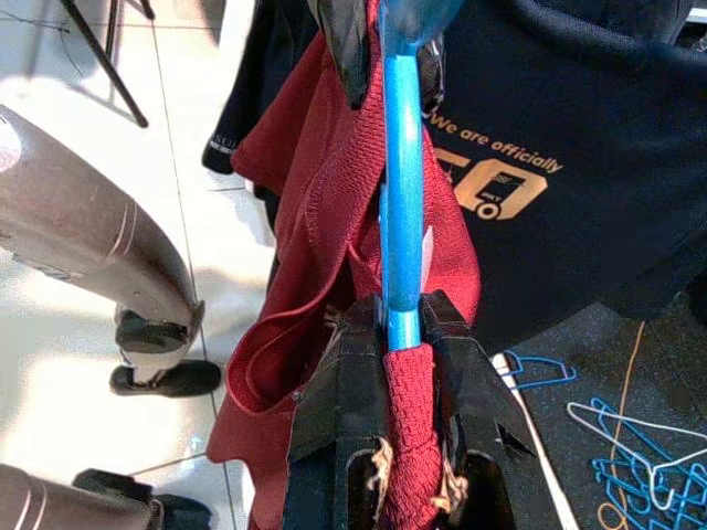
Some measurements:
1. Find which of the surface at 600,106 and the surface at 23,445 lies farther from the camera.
surface at 23,445
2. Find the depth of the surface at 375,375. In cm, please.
7.4
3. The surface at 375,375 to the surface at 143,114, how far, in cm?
112.8
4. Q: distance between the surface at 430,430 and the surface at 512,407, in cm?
1.4
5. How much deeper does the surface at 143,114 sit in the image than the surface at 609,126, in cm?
70.8
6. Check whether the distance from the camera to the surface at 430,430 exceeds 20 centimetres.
no
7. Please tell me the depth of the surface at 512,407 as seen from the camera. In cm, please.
7.2
